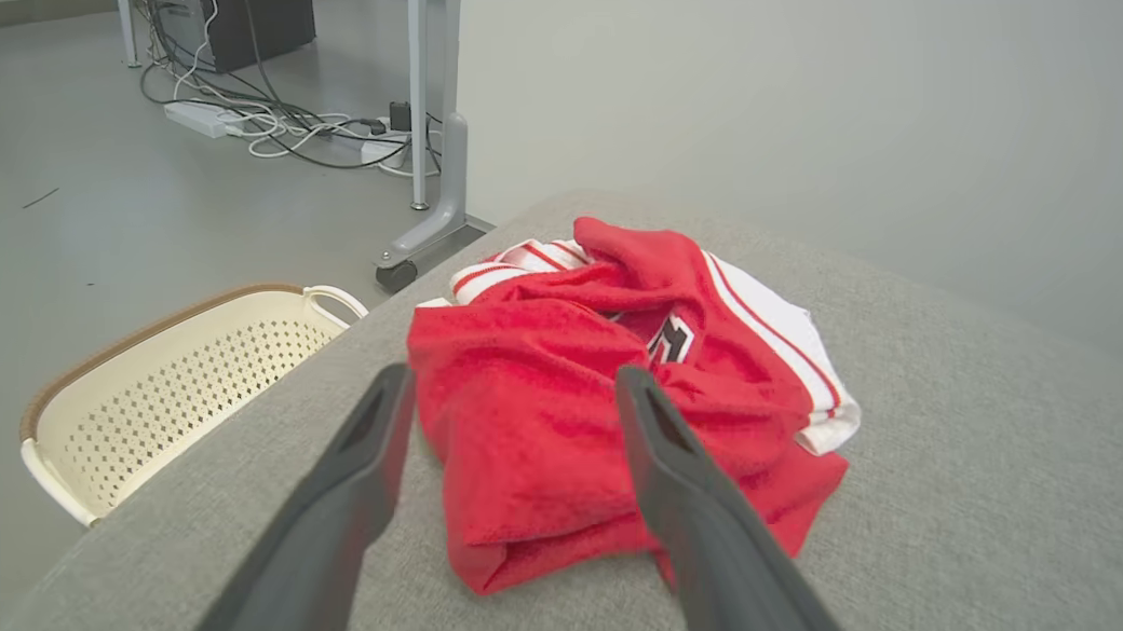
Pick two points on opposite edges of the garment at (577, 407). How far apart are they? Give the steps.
True size ≈ 16.0 cm
Opposite edges: (424, 437), (830, 359)
Apparent size = √((830 − 424)² + (437 − 359)²) = 413 px
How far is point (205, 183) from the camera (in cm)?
111.0
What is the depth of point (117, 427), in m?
0.546
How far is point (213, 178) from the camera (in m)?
1.126
